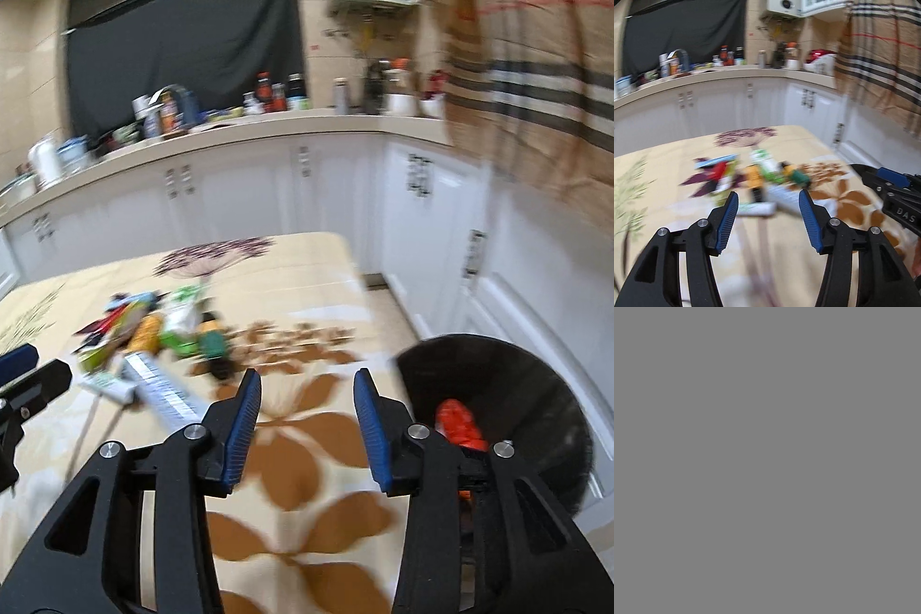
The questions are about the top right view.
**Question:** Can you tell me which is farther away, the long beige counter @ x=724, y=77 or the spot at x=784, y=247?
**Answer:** long beige counter @ x=724, y=77

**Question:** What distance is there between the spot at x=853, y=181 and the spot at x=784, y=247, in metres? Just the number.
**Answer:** 0.189

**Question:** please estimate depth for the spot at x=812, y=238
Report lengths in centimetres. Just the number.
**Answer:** 6.8

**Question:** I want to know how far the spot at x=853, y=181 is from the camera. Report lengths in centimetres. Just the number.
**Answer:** 24.8

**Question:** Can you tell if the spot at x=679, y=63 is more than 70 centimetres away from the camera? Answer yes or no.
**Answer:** yes

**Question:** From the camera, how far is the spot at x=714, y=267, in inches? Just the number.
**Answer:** 4.9

